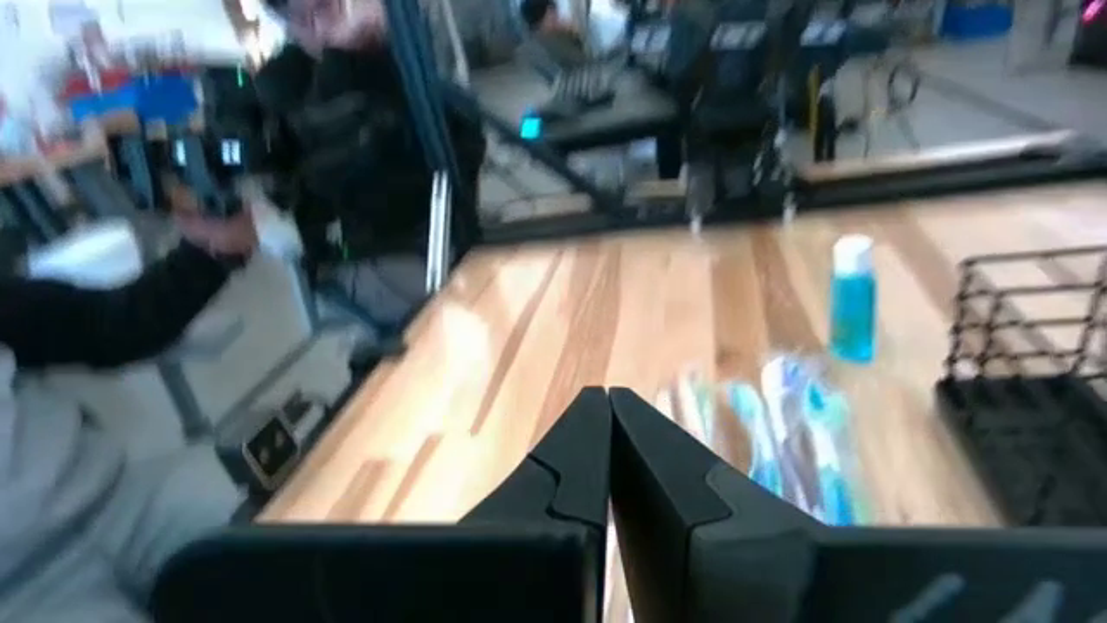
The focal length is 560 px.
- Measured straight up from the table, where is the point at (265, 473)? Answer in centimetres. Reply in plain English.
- Measured up from the table, the point at (265, 473) is at 2 centimeters.
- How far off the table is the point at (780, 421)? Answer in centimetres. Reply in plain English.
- The point at (780, 421) is 2 centimeters above the table.
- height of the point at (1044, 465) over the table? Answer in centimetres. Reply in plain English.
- Measured up from the table, the point at (1044, 465) is at 2 centimeters.
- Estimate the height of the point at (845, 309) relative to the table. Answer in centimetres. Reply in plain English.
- The point at (845, 309) is 4 centimeters above the table.
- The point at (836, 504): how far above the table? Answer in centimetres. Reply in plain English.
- Measured up from the table, the point at (836, 504) is at 2 centimeters.
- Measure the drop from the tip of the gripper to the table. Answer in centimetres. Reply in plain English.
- The tool tip's height over the table is 20 centimeters.
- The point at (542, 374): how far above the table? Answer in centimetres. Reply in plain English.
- Measured up from the table, the point at (542, 374) is at 0 centimeters.
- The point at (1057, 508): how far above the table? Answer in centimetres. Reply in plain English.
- Relative to the table, the height of the point at (1057, 508) is 2 centimeters.
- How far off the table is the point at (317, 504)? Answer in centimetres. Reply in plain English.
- Measured up from the table, the point at (317, 504) is at 0 centimeters.
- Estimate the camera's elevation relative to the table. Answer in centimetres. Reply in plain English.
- The lens's height over the table is 28 centimeters.
